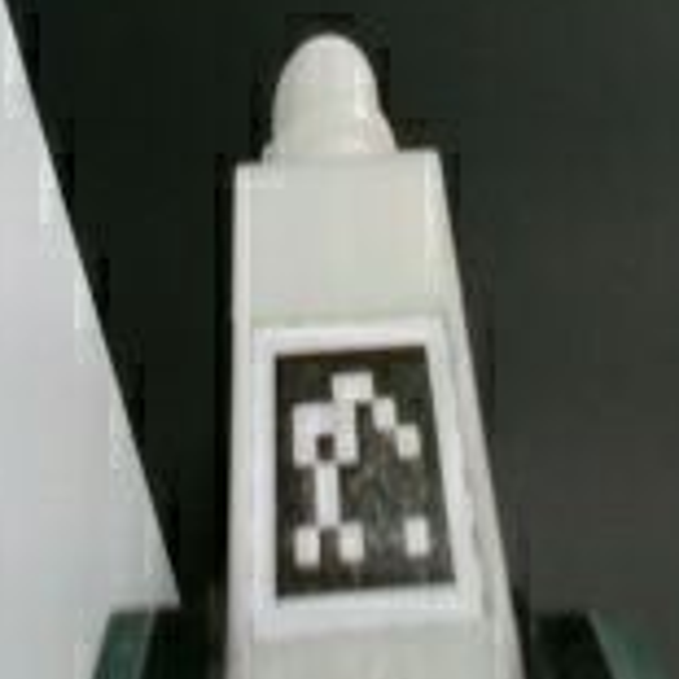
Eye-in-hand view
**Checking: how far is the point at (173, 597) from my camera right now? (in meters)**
The depth is 0.108 m.

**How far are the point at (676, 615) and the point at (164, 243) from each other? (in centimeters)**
That's roughly 9.9 cm.

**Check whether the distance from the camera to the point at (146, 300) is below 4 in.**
No.

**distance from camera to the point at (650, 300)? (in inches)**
5.4 in.

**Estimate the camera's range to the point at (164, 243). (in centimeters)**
About 13.9 cm.

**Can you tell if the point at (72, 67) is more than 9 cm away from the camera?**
Yes.

